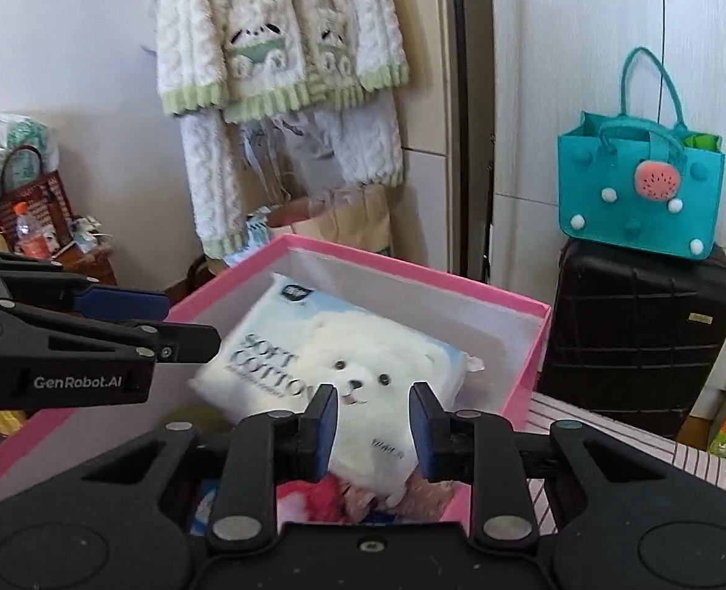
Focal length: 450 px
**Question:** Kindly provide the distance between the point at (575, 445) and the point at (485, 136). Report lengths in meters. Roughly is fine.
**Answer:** Approximately 1.17 m.

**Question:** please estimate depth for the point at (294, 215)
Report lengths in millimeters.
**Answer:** Approximately 1177 mm.

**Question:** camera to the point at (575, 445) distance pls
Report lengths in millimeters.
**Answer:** Approximately 79 mm.

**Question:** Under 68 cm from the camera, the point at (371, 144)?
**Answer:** No.

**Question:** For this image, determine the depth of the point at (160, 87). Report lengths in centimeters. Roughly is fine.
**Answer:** Approximately 74 cm.

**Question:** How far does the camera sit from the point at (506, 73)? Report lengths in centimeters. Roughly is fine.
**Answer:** Approximately 83 cm.

